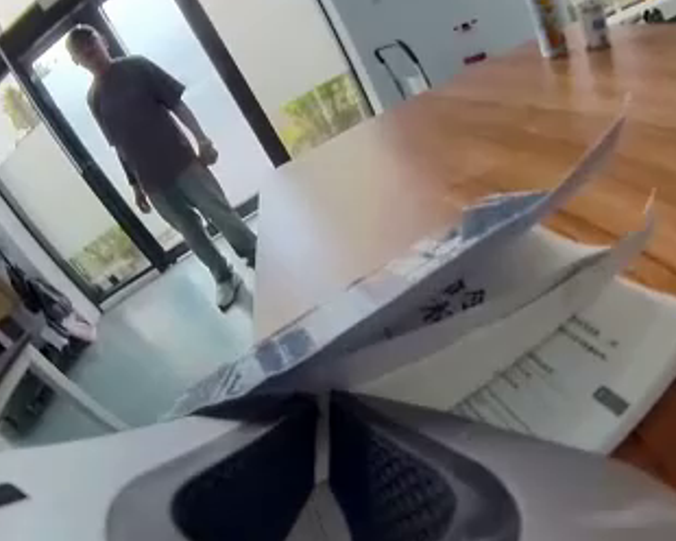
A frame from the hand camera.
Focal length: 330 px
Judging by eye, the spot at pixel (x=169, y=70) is 2.307 m from the camera.
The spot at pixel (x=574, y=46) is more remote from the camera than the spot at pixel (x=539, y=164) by 0.239 m.
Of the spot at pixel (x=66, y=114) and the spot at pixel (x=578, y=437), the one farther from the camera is the spot at pixel (x=66, y=114).
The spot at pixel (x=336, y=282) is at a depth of 0.324 m.
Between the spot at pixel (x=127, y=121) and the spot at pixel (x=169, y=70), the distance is 1.249 m.
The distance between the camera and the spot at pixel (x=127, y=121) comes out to 1.485 m.
